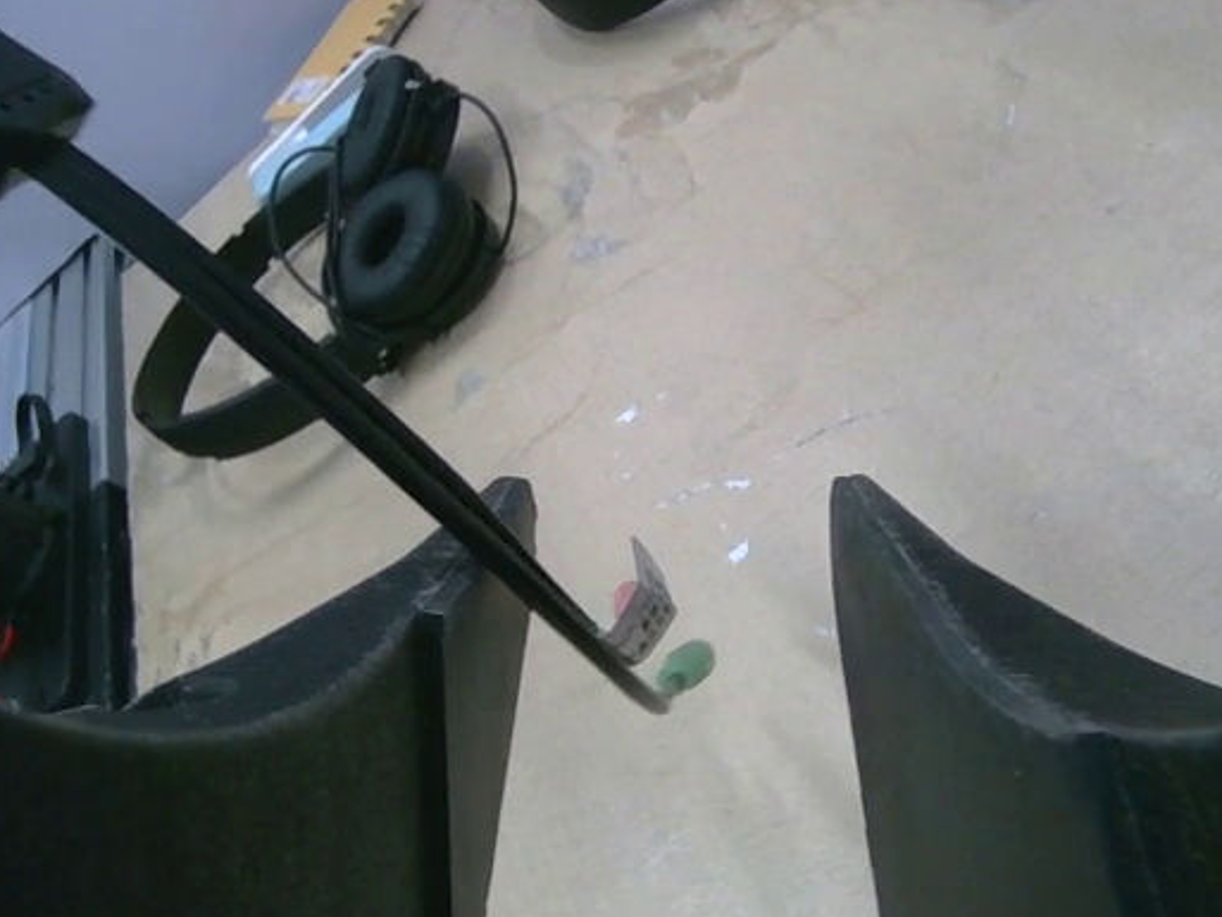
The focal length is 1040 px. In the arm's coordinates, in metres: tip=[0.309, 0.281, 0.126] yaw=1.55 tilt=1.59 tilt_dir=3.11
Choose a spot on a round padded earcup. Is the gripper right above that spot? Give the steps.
Round padded earcup: at (408, 229)
Going straight down, the gripper lands at: (961, 747)
Error right in the image ~ -0.166 m
Error up in the image ~ 0.219 m
Image right, in the arm's axes = (cos(yaw), sin(yaw)) = (cos(1.55), sin(1.55)) = (0.021, 1.000)
Image up, in the arm's axes = (-sin(yaw), cos(yaw)) = (-1.000, 0.021)
Move = error right * image right + error up * image up = -0.166 * (0.021, 1.000) + 0.219 * (-1.000, 0.021) = (-0.222, -0.161) m
Target = tip + move = (0.309, 0.281) + (-0.222, -0.161) = (0.087, 0.120) m
Distance to move = sqrt((-0.222)**2 + (-0.161)**2) = 0.274 m
Lined up (within 0.02 m)? 0.274 >= 0.02, so no
